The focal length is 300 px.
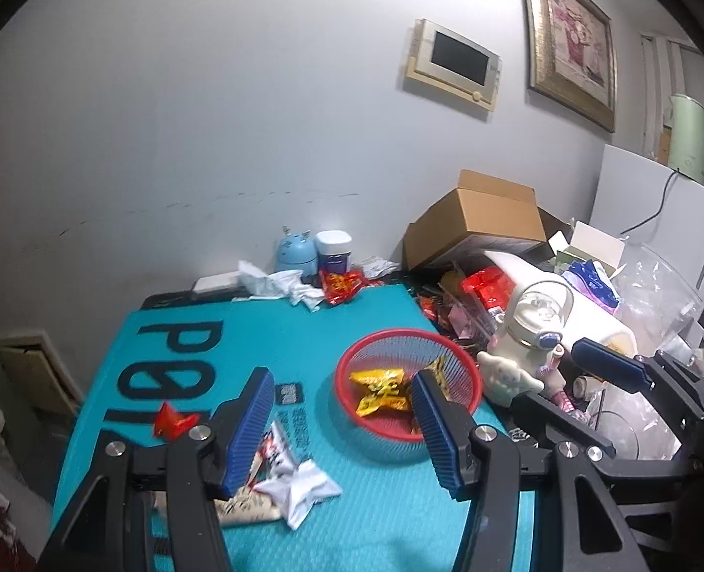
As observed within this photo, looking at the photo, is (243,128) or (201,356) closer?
(201,356)

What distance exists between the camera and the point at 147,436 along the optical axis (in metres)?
0.284

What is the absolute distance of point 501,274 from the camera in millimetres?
528

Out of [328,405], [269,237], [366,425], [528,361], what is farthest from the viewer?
[269,237]

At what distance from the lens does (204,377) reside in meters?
0.390

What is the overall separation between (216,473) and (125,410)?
397 mm

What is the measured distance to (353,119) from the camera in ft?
1.778

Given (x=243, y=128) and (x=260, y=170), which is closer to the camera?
(x=243, y=128)

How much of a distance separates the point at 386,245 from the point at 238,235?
337mm

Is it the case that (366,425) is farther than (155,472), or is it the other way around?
(366,425)

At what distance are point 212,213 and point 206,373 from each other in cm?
33.0

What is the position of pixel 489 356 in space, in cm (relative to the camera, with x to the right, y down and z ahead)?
(17.8, 8.9, 35.1)

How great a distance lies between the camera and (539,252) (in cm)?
57.2

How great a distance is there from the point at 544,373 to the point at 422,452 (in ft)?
0.600

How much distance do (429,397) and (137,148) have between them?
647 millimetres

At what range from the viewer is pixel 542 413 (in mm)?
100

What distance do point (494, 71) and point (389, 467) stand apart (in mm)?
806

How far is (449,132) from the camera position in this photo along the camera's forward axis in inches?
23.62

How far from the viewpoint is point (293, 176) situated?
569mm

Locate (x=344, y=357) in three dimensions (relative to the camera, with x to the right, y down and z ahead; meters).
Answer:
(-0.010, 0.091, 0.376)

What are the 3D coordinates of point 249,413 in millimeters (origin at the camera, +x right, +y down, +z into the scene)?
(-33, 41, 87)

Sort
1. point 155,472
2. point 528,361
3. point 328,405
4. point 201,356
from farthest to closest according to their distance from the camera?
point 201,356, point 328,405, point 528,361, point 155,472

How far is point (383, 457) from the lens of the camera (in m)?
0.308
